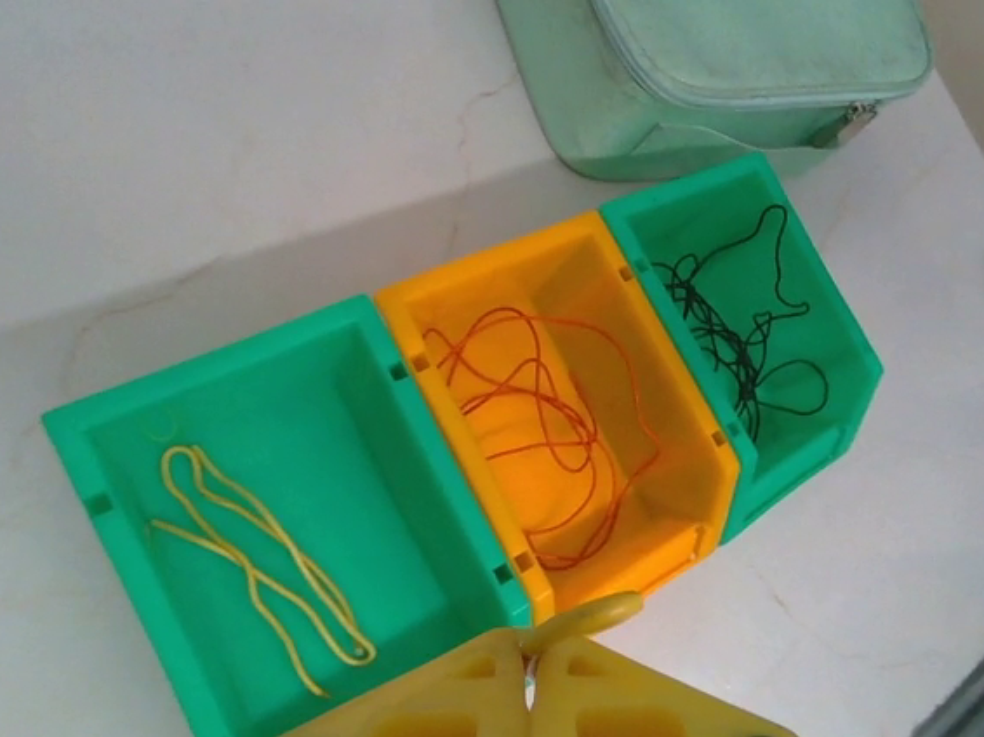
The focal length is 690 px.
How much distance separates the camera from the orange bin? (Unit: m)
around 0.378 m

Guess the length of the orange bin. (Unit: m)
around 0.180 m

